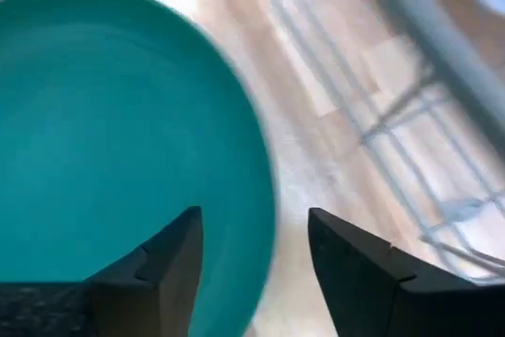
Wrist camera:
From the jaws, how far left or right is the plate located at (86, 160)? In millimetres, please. left 105 millimeters
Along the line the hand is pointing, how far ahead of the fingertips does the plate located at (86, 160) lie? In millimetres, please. roughly 93 millimeters
